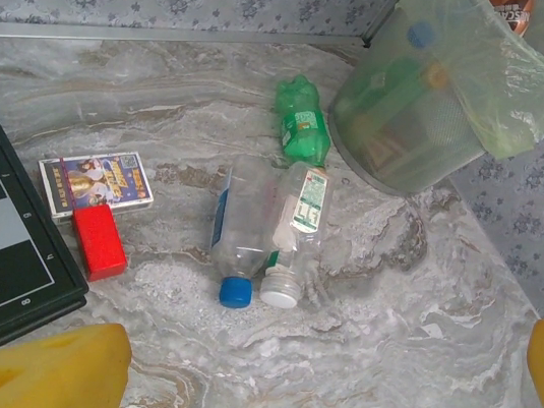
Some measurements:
Along where the gripper points, the separation between its tips and the small red block is 8.9 inches.
Laterally, the bin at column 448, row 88 lies away from the gripper tips by 5.3 inches right.
I need to move sideways to line up with the small red block, and the move is 7.8 inches left.
